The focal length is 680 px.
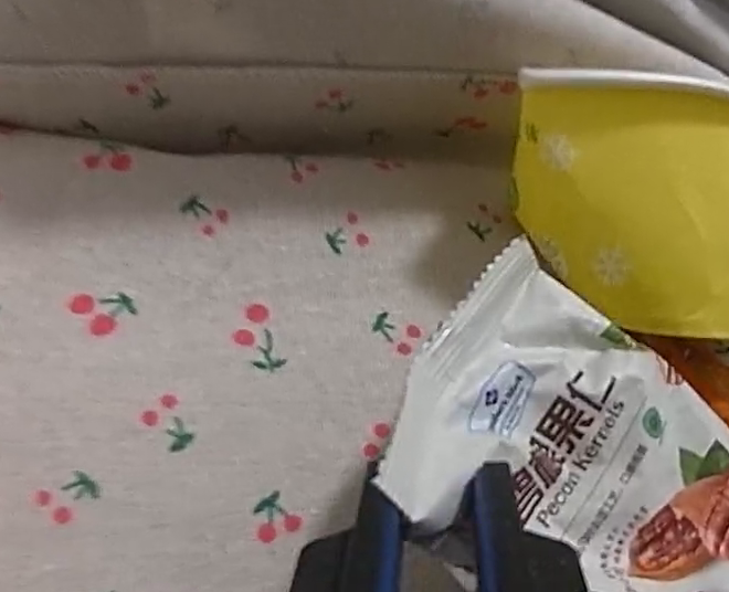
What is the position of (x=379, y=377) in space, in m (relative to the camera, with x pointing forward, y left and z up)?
(0.174, -0.004, -0.021)

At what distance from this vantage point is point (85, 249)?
0.554 feet

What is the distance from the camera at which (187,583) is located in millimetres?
135

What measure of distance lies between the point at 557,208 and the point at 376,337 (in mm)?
60

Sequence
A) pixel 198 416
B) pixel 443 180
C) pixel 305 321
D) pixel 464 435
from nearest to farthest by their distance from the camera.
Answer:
pixel 464 435 < pixel 198 416 < pixel 305 321 < pixel 443 180

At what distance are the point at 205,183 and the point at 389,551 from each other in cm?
12.1

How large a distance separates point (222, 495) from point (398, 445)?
4.6 cm

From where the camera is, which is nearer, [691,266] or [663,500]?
[663,500]

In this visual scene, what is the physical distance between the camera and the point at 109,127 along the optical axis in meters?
0.182

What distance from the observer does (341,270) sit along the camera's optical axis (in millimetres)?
186

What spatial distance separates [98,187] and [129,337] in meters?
0.045

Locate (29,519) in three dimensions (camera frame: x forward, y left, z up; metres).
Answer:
(0.132, 0.075, -0.048)

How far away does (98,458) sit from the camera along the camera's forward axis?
0.144m

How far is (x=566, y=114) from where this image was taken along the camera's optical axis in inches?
6.47

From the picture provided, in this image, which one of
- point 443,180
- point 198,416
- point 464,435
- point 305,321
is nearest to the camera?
point 464,435

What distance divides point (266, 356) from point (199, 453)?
31 mm

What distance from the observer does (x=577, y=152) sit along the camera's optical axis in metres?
0.166

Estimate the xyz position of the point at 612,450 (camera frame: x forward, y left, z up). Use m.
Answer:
(0.139, -0.054, -0.034)

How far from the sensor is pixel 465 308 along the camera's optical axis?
0.151 meters

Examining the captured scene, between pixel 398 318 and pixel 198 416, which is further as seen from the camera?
pixel 398 318

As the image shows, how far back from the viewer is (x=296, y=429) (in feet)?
0.527

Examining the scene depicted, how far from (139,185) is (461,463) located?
0.113m
